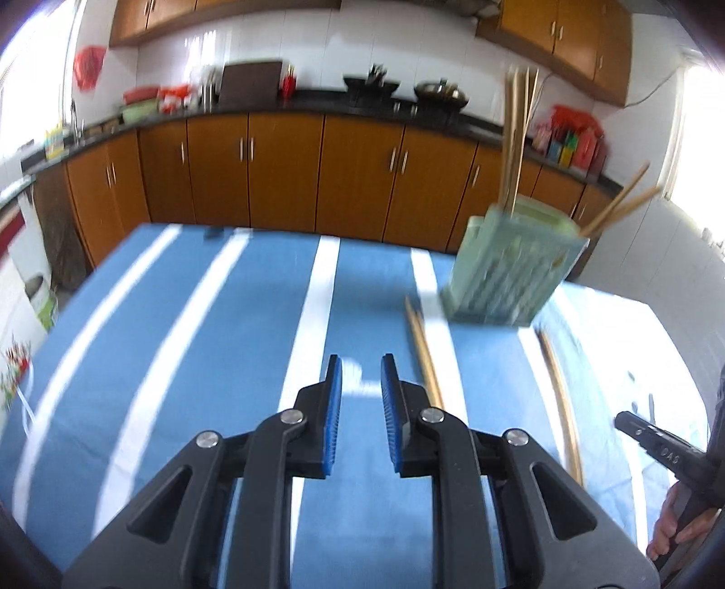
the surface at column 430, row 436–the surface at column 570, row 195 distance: 1828 mm
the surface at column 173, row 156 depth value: 1152 mm
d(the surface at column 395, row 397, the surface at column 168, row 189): 1798 mm
